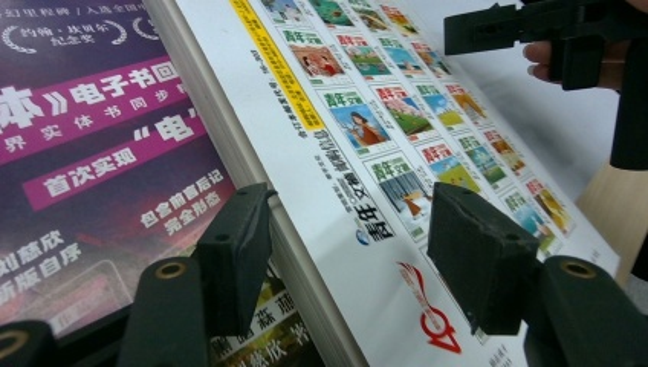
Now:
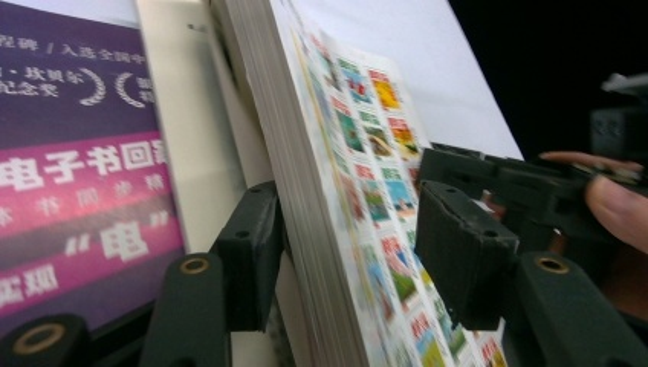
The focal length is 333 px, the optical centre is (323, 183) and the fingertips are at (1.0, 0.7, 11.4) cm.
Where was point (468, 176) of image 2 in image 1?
[491, 25]
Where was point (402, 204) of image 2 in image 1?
[408, 65]
